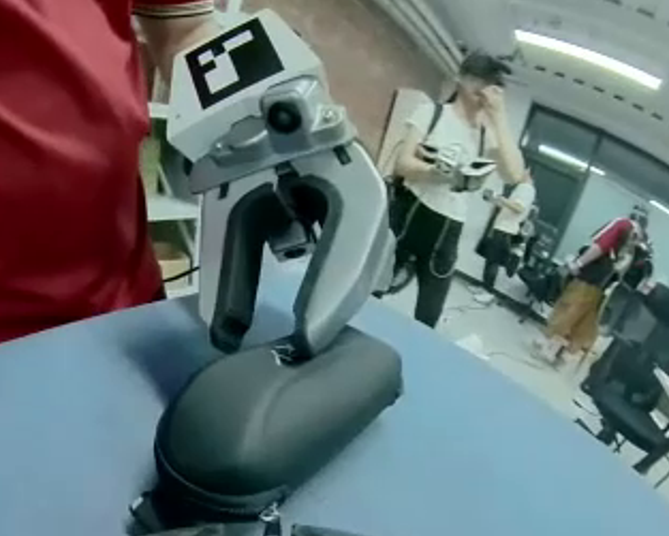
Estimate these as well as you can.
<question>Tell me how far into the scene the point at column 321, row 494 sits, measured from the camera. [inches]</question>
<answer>5</answer>
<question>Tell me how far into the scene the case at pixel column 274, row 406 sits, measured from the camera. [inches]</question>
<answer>4</answer>
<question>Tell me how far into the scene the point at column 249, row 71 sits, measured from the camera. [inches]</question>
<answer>6</answer>
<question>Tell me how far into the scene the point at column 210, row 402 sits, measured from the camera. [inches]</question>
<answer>4</answer>
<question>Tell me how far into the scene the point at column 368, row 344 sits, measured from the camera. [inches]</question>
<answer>6</answer>
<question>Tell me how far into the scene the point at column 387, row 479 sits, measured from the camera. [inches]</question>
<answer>6</answer>
